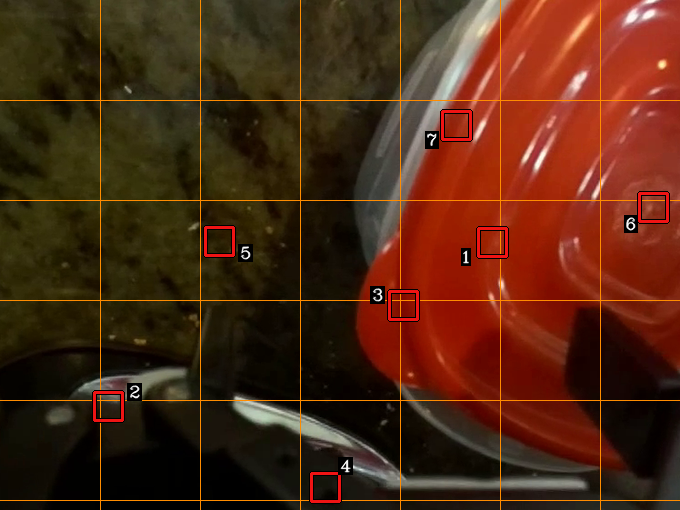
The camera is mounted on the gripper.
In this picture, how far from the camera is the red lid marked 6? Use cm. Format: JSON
{"answer_cm": 19.7}
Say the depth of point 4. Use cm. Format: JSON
{"answer_cm": 8.6}
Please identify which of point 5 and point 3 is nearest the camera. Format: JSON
{"answer": "point 3"}
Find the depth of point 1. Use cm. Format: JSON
{"answer_cm": 17.6}
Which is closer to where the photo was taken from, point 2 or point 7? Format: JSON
{"answer": "point 2"}
